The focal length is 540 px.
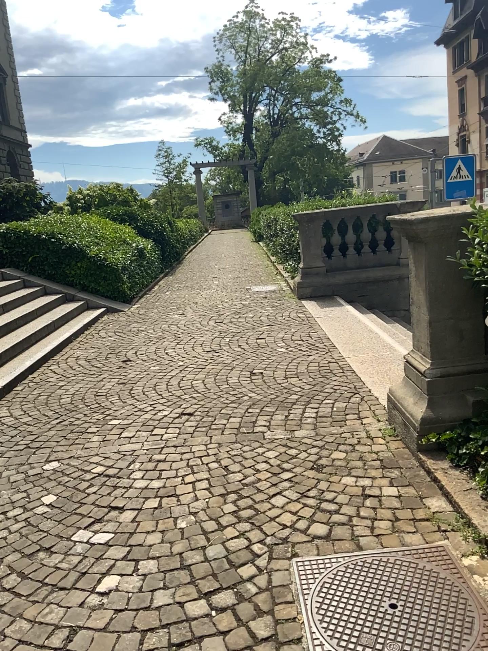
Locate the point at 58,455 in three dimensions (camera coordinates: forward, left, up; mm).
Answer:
(3727, 1271, -942)

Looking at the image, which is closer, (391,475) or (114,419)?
(391,475)

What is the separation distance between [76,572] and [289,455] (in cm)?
145

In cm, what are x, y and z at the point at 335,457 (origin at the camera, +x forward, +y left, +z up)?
(330, -57, -85)

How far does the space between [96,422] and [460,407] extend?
8.84ft

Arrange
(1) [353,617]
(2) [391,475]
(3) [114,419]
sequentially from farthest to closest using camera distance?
(3) [114,419]
(2) [391,475]
(1) [353,617]

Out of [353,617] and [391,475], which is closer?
[353,617]

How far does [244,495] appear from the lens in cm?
294

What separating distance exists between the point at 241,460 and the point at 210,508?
1.83ft

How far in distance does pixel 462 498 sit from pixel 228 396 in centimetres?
220

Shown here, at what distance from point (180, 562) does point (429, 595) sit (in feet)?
3.45

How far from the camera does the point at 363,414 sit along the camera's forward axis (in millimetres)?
3959

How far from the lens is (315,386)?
4566 mm

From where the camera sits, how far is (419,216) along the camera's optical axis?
3.11 meters

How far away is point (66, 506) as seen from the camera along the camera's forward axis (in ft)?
9.86

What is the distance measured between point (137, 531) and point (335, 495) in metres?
1.04

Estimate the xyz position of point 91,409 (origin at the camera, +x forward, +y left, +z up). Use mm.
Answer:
(4645, 1300, -782)

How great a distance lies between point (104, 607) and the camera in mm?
2166

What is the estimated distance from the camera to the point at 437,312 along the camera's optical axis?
3199 mm

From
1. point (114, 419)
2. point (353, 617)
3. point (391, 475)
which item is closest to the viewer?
point (353, 617)

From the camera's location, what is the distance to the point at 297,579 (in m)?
2.19

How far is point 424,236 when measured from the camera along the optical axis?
3.12 m
